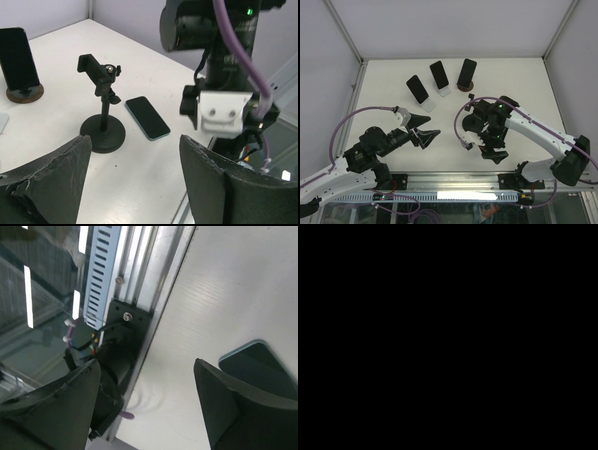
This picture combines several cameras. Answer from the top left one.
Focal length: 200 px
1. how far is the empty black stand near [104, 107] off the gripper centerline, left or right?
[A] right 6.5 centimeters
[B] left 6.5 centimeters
B
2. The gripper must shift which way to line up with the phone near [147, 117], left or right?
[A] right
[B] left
A
